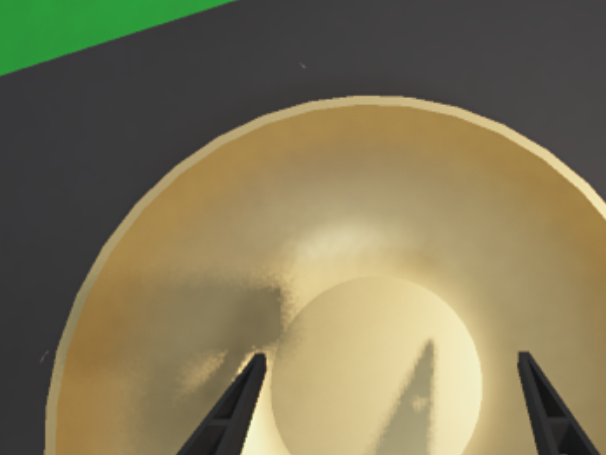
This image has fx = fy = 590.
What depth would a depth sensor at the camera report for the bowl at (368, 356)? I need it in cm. 21.4 cm
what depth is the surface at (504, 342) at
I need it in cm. 20.4 cm
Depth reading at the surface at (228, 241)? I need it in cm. 21.4 cm
